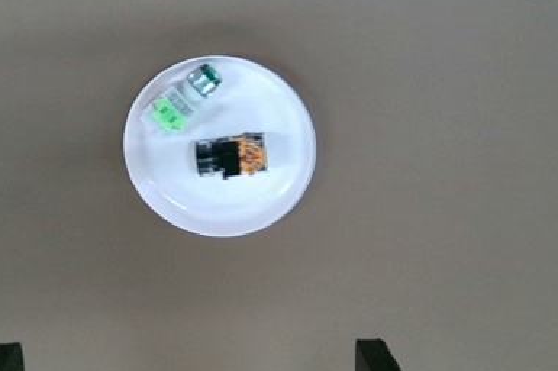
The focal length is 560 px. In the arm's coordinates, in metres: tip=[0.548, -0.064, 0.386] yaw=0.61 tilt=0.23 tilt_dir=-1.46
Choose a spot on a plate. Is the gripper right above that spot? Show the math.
Plate: pixel (254, 102)
Going straight down, the gripper lands at: (254, 82)
Offset right in the picture ≈ 0.000 m
Offset up in the picture ≈ -0.019 m
Picture right, in the arm's axes = (cos(yaw), sin(yaw)) = (cos(0.61), sin(0.61)) = (0.820, 0.573)
Picture up, in the arm's axes = (-sin(yaw), cos(yaw)) = (-0.573, 0.820)
Move = offset right × picture right + offset up × picture up = 0.000 × (0.820, 0.573) + (-0.019) × (-0.573, 0.820) = (0.011, -0.016) m
New position = tip + move = (0.548, -0.064) + (0.011, -0.016) = (0.559, -0.080) m
Distance to move = √(0.011² + (-0.016)²) = 0.019 m
Lined up (within 0.02 m)? 0.019 < 0.02, so yes
